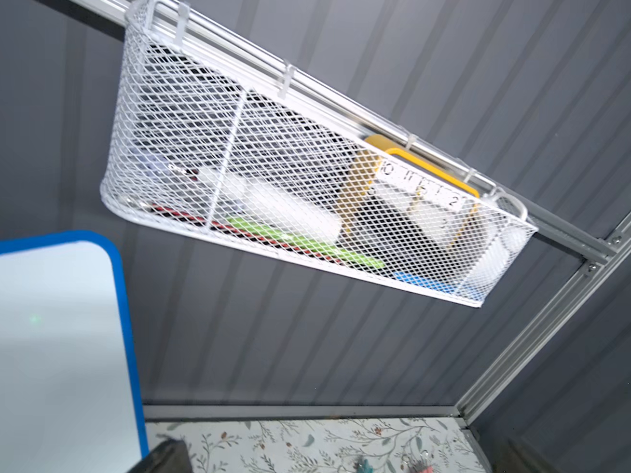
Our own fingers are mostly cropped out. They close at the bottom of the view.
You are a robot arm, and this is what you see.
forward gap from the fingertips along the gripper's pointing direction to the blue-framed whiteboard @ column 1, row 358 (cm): 5.8
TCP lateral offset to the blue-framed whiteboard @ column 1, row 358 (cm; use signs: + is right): -16.0
